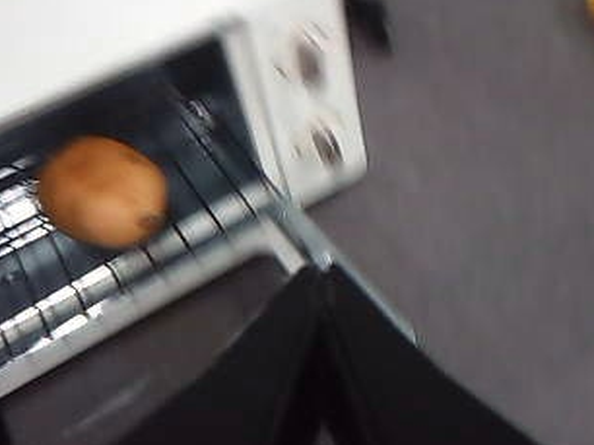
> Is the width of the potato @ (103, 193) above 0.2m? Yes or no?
no
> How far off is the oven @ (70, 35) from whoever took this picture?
0.509m
